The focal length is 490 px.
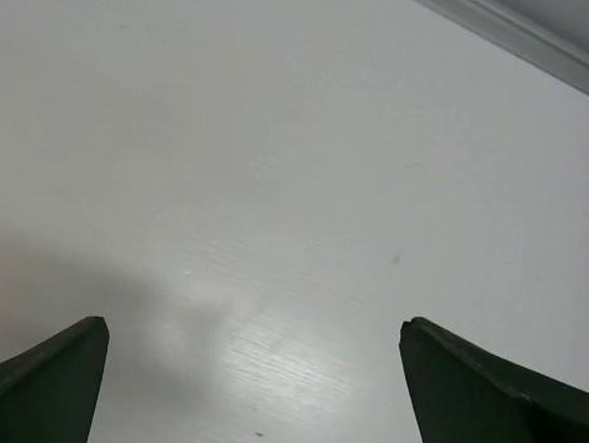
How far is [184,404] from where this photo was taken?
1.005 ft

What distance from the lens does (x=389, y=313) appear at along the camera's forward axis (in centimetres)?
36.2

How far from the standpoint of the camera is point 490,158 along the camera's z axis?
1.351ft

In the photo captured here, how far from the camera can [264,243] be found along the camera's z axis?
0.342 meters

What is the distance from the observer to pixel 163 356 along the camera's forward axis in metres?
0.308

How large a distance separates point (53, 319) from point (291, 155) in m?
0.195

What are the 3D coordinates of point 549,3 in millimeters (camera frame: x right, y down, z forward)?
(232, -199, 476)

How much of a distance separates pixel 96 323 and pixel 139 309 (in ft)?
0.585

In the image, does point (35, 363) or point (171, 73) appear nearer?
point (35, 363)

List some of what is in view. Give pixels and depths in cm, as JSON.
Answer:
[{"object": "metal rail", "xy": [503, 24], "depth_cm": 44.1}]

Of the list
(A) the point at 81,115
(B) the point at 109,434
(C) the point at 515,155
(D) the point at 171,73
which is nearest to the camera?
(B) the point at 109,434

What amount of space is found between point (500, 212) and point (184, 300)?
26.0cm

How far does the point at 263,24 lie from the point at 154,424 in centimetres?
29.0

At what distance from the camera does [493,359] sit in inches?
4.14

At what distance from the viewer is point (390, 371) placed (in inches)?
13.95

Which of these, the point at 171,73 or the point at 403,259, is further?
the point at 403,259

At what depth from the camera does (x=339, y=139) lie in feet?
1.225

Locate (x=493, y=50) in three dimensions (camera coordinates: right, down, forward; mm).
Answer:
(166, -142, 431)
